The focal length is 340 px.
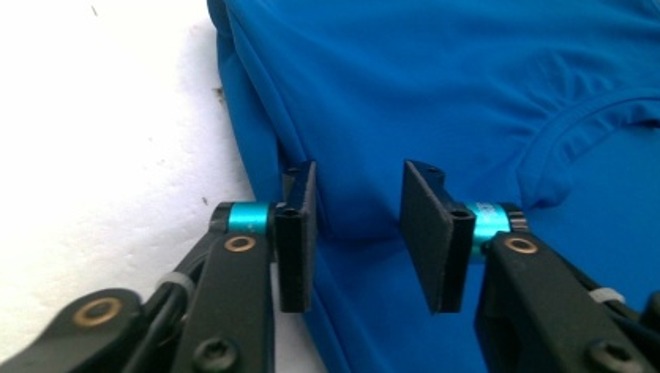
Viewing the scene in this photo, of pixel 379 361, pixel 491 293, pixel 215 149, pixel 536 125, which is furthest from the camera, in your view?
pixel 536 125

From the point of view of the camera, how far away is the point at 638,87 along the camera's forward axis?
0.649ft

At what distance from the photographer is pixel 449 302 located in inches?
3.02

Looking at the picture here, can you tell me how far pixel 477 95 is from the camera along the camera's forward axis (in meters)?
0.15

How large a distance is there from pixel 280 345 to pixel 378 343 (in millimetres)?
28

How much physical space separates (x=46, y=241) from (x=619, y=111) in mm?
262

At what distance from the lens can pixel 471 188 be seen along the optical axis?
0.13 meters

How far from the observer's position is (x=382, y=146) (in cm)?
12.2

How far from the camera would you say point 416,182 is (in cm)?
9.3

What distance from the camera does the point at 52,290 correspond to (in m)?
0.09

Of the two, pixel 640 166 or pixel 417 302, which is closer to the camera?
pixel 417 302

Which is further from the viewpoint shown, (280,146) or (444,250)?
(280,146)

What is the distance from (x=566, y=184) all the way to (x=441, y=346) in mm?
96

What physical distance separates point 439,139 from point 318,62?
2.19 inches

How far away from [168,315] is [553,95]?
19.6cm

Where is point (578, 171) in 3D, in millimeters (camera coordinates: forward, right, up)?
(165, 121, 7)

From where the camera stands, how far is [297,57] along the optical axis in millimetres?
119

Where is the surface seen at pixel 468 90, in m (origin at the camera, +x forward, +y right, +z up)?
(0.154, 0.062, 0.043)

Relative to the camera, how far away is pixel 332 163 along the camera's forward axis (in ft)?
0.35

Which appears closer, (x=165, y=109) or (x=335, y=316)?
(x=335, y=316)

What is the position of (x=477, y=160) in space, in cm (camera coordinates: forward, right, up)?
(13.5, 5.8, 1.0)

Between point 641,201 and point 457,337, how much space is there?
142mm

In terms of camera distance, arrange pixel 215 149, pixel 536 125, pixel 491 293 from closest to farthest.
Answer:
1. pixel 491 293
2. pixel 215 149
3. pixel 536 125
